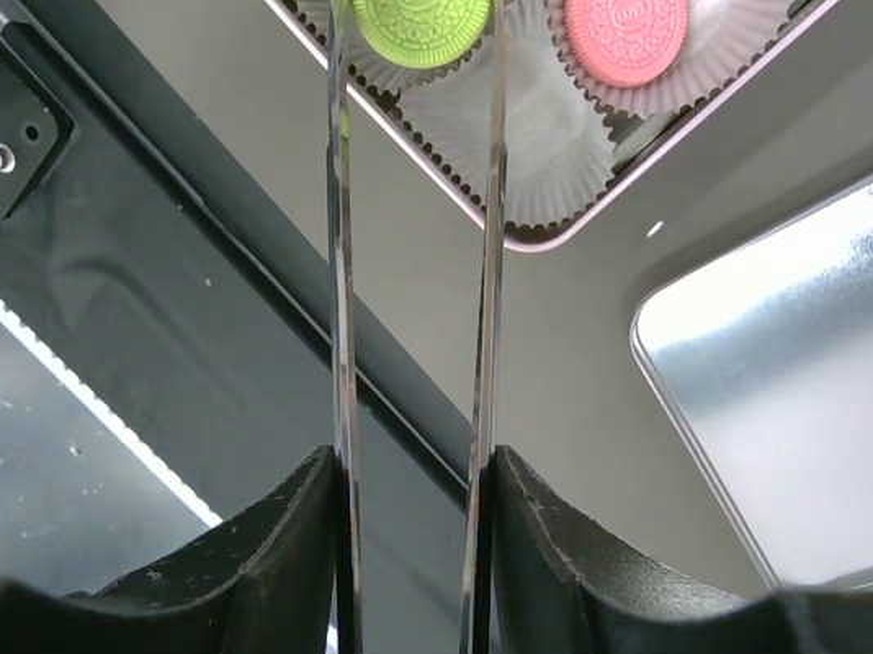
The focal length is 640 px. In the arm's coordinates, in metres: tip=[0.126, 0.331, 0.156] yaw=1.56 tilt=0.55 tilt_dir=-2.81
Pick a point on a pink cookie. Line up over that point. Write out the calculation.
Pink cookie: at (625, 17)
Spot straight below the gripper: (486, 302)
Offset right in the picture: about 0.045 m
Offset up in the picture: about 0.106 m
Picture right, in the arm's axes = (cos(yaw), sin(yaw)) = (cos(1.56), sin(1.56)) = (0.011, 1.000)
Picture up, in the arm's axes = (-sin(yaw), cos(yaw)) = (-1.000, 0.011)
Move = offset right * picture right + offset up * picture up = 0.045 * (0.011, 1.000) + 0.106 * (-1.000, 0.011) = (-0.106, 0.046) m
New position = tip + move = (0.126, 0.331) + (-0.106, 0.046) = (0.020, 0.377) m
Distance to move = sqrt((-0.106)^2 + 0.046^2) = 0.116 m
Already lined up (within 0.02 m)? 0.116 >= 0.02, so no
